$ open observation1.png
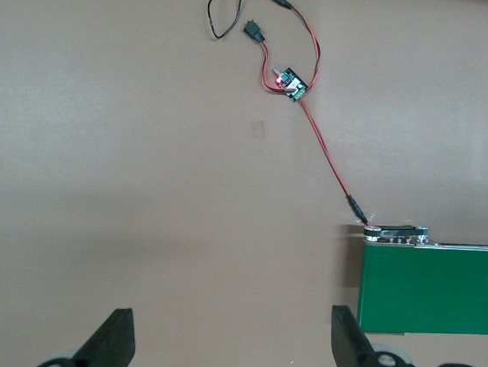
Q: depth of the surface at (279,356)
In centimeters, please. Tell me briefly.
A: Estimated at 62.4 centimetres.
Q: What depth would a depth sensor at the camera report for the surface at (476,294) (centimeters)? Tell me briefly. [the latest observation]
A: Somewhere near 54.5 centimetres.
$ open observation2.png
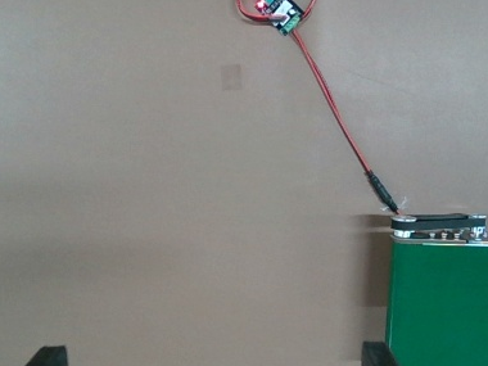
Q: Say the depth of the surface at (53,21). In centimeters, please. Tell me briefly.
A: Approximately 56.3 centimetres.
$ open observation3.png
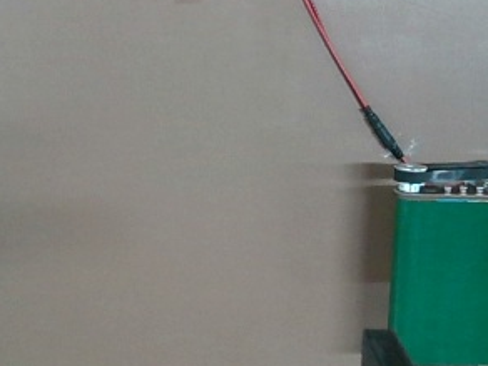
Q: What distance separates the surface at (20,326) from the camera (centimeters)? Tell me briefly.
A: Estimated at 62.5 centimetres.
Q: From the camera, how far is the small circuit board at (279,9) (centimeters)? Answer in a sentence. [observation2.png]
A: Its depth is about 56.4 centimetres.
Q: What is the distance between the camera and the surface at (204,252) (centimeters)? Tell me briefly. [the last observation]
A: 62.8 centimetres, roughly.
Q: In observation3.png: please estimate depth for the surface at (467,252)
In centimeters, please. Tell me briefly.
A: About 58.0 centimetres.
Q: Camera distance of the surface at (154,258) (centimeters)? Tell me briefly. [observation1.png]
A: About 60.1 centimetres from the camera.
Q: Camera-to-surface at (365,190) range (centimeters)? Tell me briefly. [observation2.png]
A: 61.0 centimetres, roughly.
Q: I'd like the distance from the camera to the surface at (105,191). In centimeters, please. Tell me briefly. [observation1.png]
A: 58.8 centimetres, roughly.
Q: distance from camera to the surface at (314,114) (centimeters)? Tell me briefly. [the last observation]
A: Around 60.9 centimetres.
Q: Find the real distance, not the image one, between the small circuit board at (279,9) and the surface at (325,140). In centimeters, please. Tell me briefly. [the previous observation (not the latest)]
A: Best guess: 16.2 centimetres.
